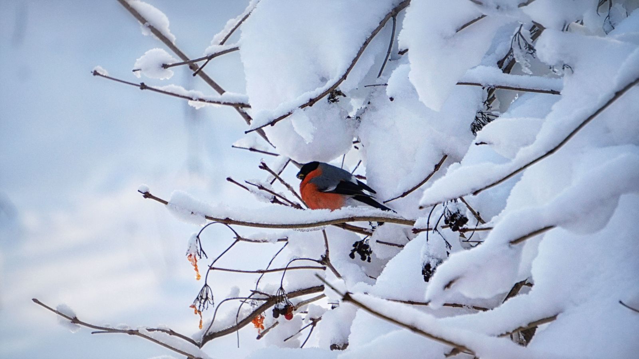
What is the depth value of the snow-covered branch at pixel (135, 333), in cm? 88.5
